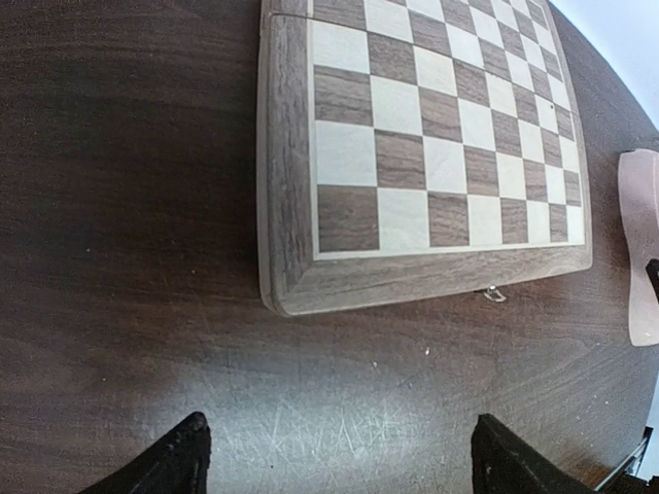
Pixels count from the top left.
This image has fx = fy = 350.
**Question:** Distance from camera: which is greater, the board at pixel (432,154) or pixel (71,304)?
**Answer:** The board at pixel (432,154).

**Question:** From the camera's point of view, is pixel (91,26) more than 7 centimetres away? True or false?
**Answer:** true

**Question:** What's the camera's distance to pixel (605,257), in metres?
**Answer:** The depth is 0.329 metres.

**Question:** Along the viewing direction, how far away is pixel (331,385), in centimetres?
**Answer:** Around 18.1 centimetres.

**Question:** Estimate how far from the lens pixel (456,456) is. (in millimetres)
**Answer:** 225 millimetres from the camera.

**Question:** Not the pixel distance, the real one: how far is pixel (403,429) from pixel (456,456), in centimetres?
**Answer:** It comes to 6.8 centimetres.

